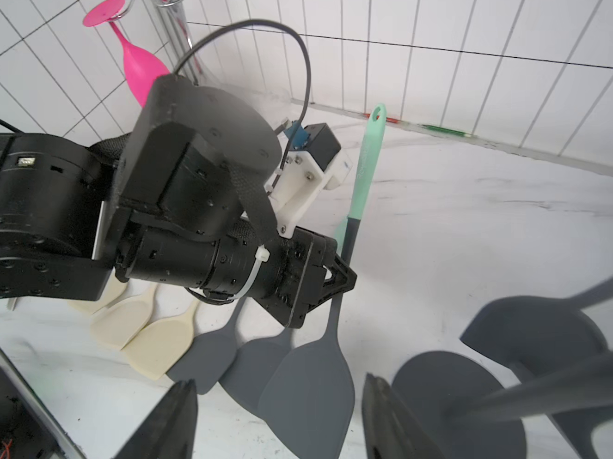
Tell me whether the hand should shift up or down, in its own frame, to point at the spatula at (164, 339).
Down
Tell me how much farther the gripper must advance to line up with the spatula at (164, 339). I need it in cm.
About 27.3 cm
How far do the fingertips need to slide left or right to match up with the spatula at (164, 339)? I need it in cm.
16.9 cm left
